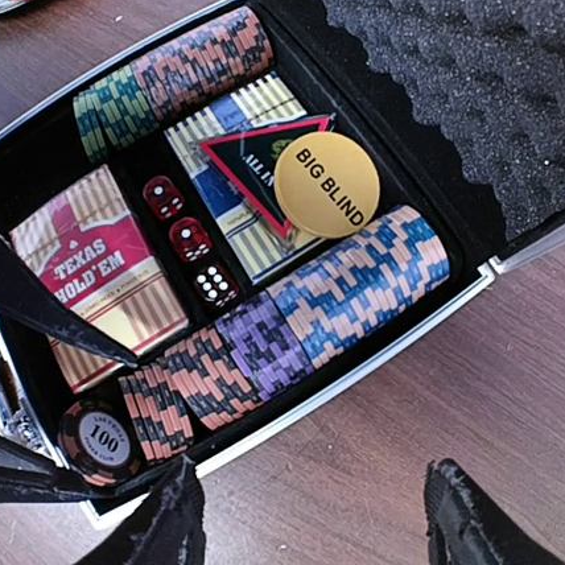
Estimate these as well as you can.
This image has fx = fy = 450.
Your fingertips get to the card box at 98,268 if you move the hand 97 millimetres left, 2 millimetres up and 105 millimetres forward.
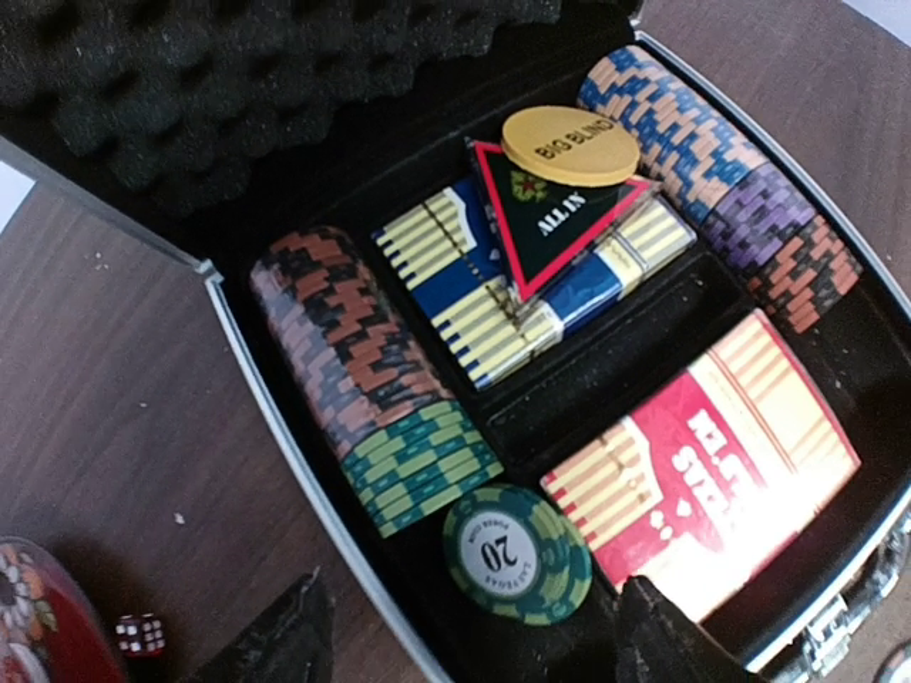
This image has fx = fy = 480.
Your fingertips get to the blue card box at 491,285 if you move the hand 6 millimetres right, 46 millimetres up and 80 millimetres forward.
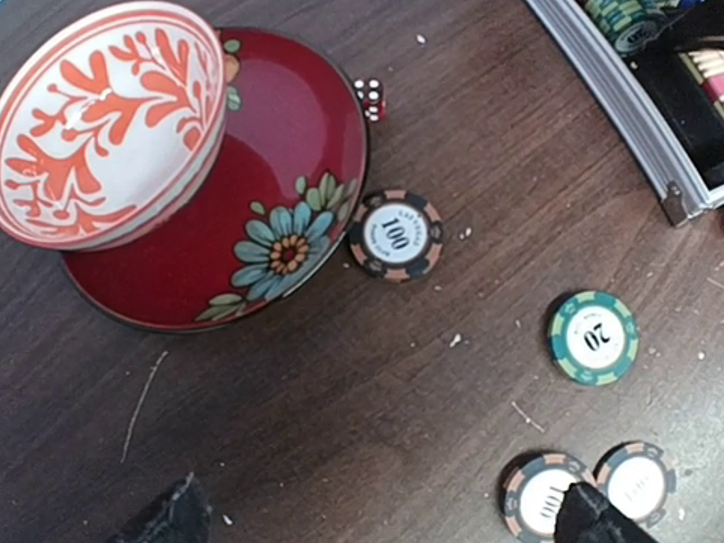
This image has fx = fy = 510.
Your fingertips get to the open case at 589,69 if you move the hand 108 millimetres right, 76 millimetres up and 192 millimetres forward.
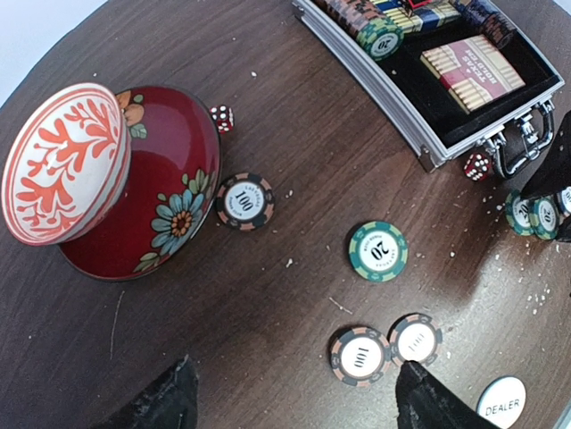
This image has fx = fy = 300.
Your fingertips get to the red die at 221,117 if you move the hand 55 millimetres left, 72 millimetres up and 156 millimetres forward.
